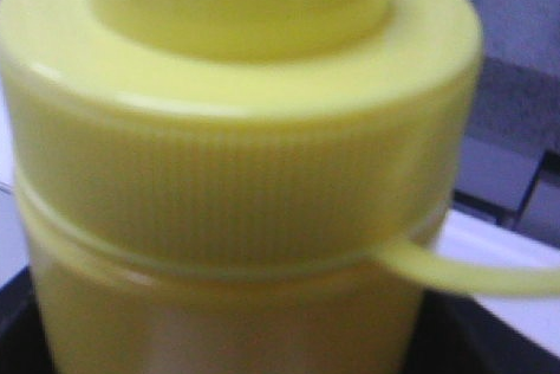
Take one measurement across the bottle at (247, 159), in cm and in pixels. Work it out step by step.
Actual size: about 6.7 cm
Opposite edges: (32, 272), (481, 37)
Apparent size = sqrt((481 - 32)^2 + (272 - 37)^2) = 507 px
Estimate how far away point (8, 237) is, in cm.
23.3
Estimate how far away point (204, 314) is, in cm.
6.6
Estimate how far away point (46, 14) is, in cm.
7.0
